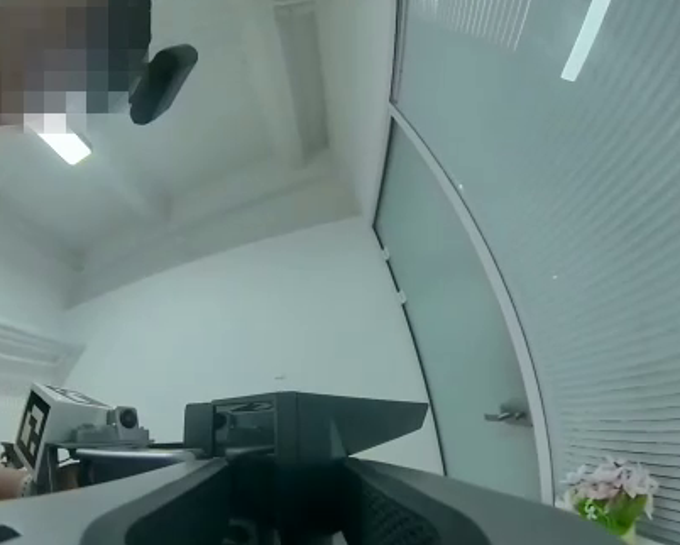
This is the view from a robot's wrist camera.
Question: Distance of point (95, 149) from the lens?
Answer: 131.0 centimetres

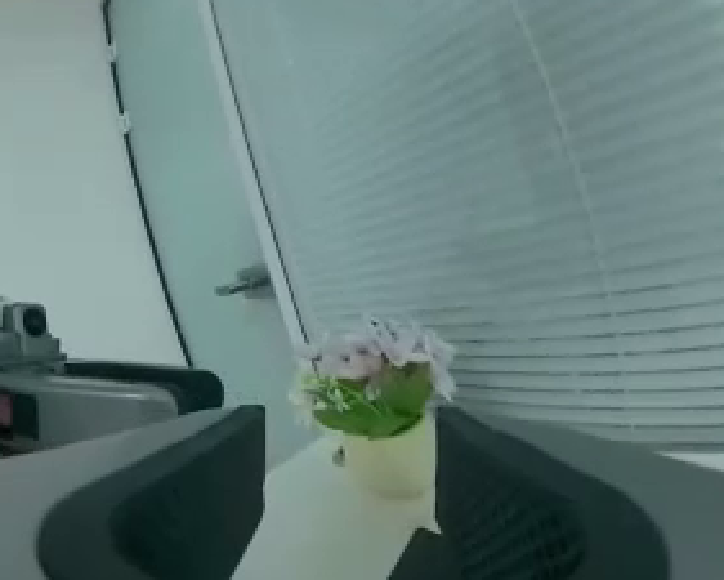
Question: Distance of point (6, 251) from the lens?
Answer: 105.2 centimetres

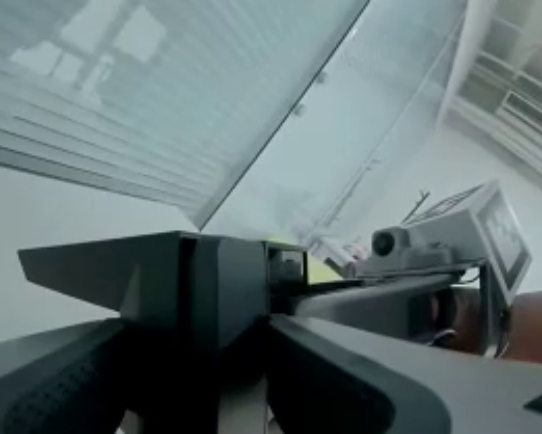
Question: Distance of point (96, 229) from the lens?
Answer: 36.1 centimetres

